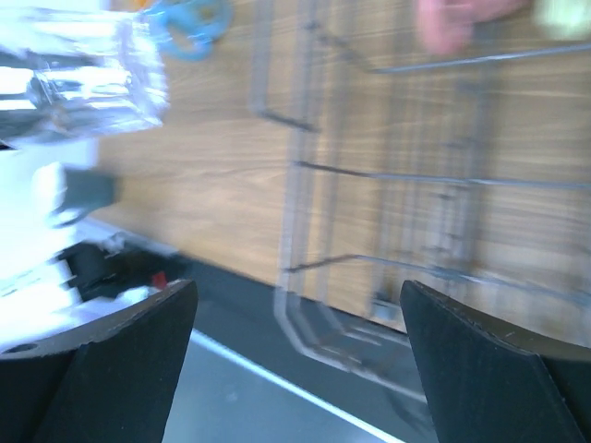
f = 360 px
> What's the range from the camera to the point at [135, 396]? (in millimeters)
94 millimeters
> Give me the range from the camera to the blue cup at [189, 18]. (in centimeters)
47.9 centimeters
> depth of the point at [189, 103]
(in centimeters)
57.2 centimeters
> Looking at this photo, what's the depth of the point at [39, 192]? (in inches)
25.0 inches
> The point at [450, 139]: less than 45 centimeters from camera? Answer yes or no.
yes
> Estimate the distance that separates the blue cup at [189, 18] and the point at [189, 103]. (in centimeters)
12.9 centimeters
